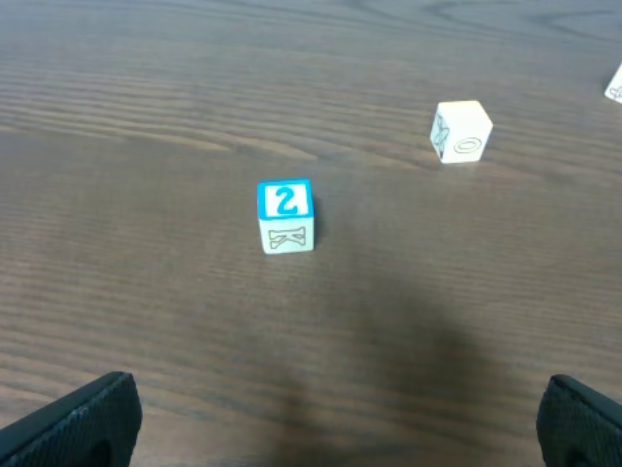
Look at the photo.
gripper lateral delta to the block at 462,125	right: 8.4 centimetres
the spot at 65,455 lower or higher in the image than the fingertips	lower
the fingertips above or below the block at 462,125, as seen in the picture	below
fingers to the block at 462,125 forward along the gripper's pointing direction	22.4 centimetres
